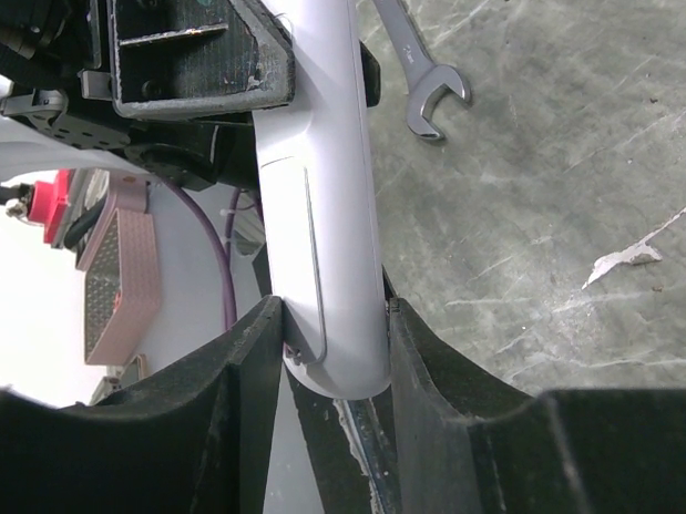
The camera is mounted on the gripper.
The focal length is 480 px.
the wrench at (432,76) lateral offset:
0.06 metres to the right.
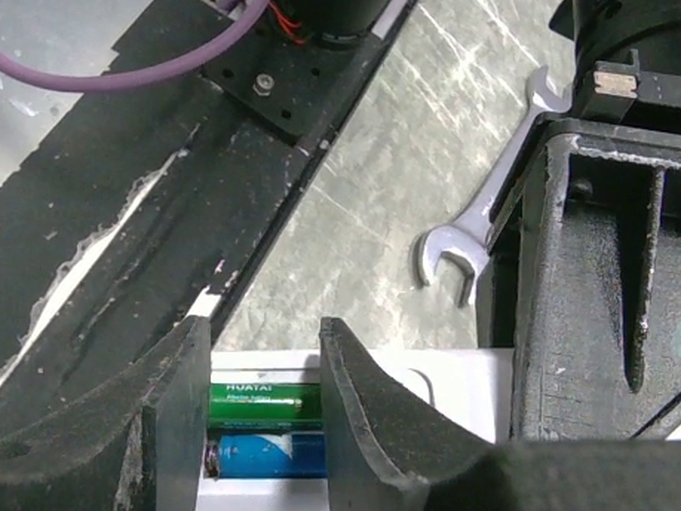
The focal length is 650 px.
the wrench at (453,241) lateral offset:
0.10 metres to the right.
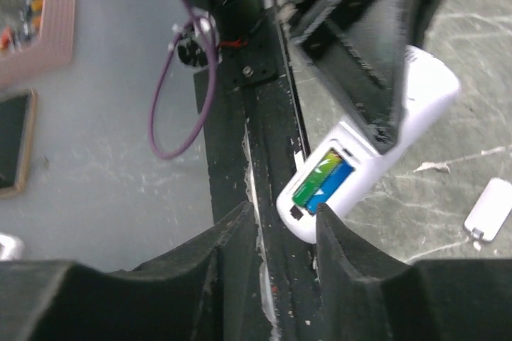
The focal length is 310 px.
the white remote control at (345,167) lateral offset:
0.04 metres to the right.
